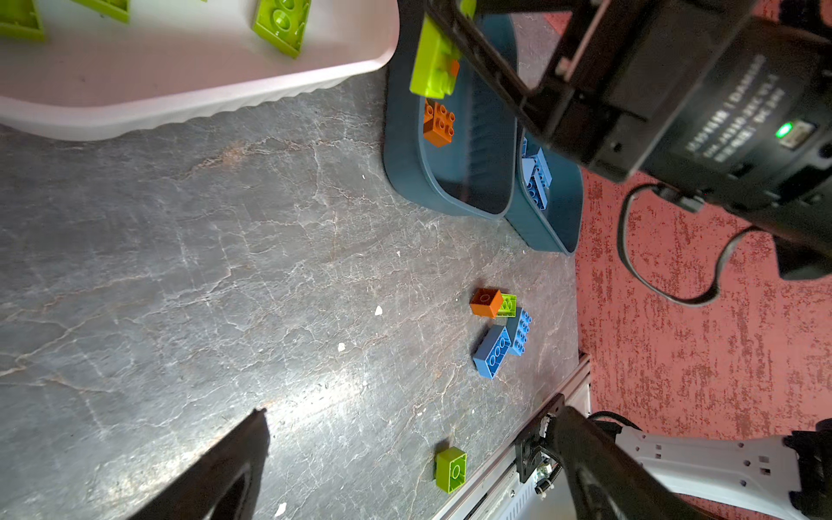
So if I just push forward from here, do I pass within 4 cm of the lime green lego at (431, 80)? No
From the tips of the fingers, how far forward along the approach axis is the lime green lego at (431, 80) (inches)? 4.4 in
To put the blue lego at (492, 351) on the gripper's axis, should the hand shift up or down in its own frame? Down
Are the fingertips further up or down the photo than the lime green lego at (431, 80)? Down
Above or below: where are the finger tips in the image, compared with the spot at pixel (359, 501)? Above
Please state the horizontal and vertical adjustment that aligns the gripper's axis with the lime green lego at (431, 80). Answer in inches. 0.5 in to the right, 3.8 in up
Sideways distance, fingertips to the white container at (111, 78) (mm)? 162 mm to the left
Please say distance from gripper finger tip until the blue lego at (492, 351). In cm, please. 32.7 cm
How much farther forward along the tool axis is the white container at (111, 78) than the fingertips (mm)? 124 mm
